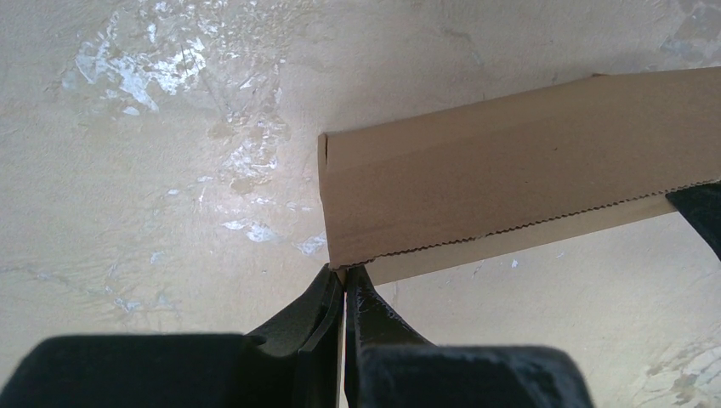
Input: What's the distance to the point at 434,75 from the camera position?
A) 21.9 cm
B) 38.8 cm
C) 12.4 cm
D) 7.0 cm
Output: A) 21.9 cm
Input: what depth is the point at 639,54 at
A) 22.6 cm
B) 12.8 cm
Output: A) 22.6 cm
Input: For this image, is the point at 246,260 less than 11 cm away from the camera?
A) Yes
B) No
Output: B) No
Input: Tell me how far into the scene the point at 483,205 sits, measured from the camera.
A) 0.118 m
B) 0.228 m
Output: A) 0.118 m
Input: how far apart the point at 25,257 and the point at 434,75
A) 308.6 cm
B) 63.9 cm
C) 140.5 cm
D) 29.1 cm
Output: D) 29.1 cm
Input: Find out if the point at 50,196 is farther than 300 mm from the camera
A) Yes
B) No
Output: B) No
